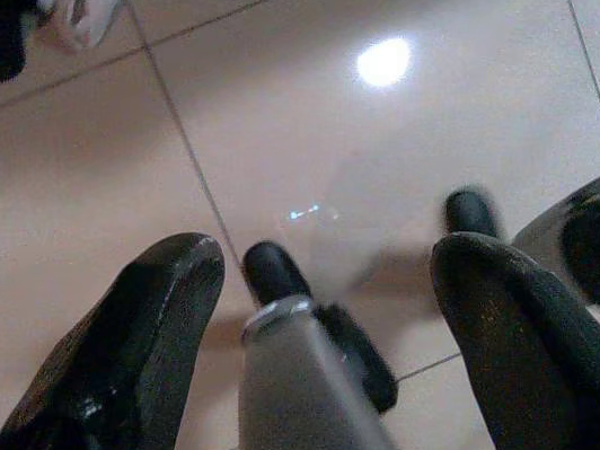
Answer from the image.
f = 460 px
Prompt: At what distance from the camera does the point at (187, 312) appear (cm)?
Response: 8.0 cm

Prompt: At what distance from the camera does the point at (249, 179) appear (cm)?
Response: 61.3 cm

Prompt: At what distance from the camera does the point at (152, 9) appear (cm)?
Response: 56.9 cm

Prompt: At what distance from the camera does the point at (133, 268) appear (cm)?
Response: 8.0 cm

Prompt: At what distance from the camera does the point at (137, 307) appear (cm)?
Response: 6.8 cm

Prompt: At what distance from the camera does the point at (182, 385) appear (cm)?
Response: 8.1 cm

